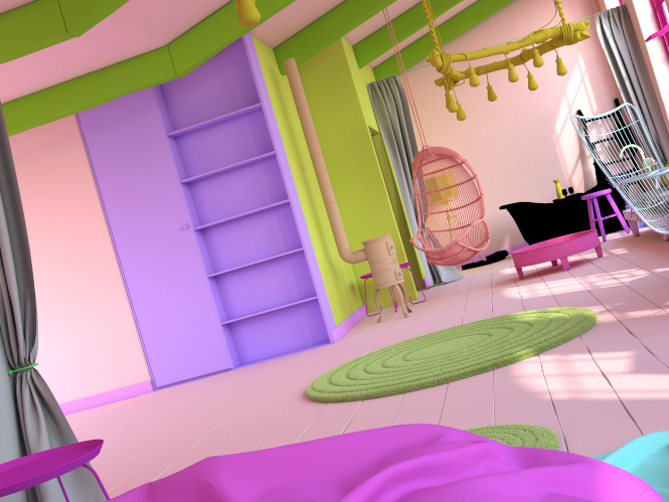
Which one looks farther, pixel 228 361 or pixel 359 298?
pixel 359 298

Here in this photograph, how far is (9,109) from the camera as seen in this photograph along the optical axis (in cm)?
786

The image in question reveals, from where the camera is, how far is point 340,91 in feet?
34.0

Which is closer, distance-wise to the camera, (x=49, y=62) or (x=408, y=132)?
(x=49, y=62)

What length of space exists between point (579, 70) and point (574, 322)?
28.0ft

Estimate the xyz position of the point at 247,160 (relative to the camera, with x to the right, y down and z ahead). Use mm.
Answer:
(-815, -852, 8347)

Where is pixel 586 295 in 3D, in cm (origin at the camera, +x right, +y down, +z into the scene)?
(187, 33, 675)

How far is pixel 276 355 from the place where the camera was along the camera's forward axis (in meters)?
8.60

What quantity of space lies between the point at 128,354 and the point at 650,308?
5113 millimetres

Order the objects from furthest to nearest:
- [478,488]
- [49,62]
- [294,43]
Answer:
[294,43], [49,62], [478,488]

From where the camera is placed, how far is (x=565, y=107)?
13086 mm

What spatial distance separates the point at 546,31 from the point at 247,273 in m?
3.68

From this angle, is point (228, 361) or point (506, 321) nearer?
point (506, 321)

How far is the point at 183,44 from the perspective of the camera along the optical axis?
7.55 metres

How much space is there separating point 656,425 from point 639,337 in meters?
1.61

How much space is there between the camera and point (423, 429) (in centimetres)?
217

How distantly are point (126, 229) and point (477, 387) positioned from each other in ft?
16.2

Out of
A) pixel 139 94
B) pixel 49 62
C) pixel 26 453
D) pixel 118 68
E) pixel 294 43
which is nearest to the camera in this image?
pixel 26 453

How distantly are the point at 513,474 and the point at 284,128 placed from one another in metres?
7.28

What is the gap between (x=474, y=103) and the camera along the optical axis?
1330cm

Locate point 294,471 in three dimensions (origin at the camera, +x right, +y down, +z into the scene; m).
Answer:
(-0.09, 0.51, 2.08)

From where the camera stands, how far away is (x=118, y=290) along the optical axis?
8.64 metres

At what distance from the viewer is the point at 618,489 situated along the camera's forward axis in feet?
6.48
